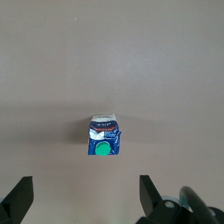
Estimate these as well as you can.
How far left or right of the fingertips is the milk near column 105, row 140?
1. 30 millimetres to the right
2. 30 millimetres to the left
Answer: 1.
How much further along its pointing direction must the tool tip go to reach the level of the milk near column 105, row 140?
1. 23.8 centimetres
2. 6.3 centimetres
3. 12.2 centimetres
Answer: 1.
